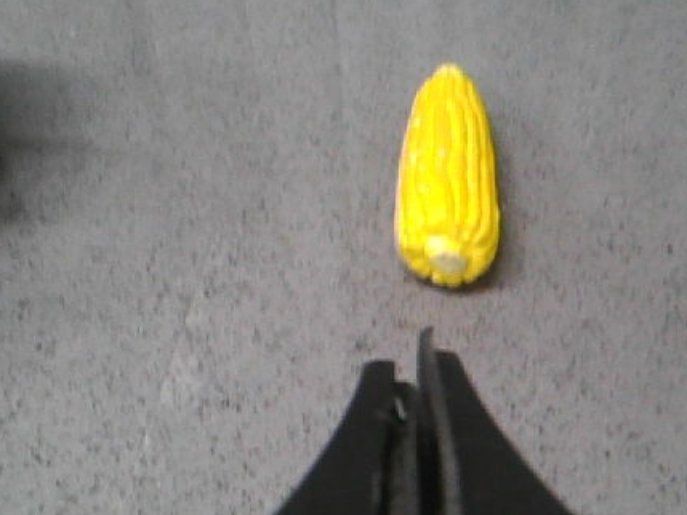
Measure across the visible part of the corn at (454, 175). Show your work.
True span ≈ 4.7 cm
Edges: (399, 175), (494, 175)
Span in the image = 494 - 399 = 95 px
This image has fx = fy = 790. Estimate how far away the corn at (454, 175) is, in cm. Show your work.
Distance from the camera = focal length × true span / span in the image = 790 × 4.7 / 95 = 39.1 cm
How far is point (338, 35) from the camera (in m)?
0.584
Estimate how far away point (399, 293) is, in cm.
38.5
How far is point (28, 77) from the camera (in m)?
0.537
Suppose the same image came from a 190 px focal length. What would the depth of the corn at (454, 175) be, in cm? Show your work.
Distance from the camera = focal length × true span / span in the image = 190 × 4.7 / 95 = 9.4 cm
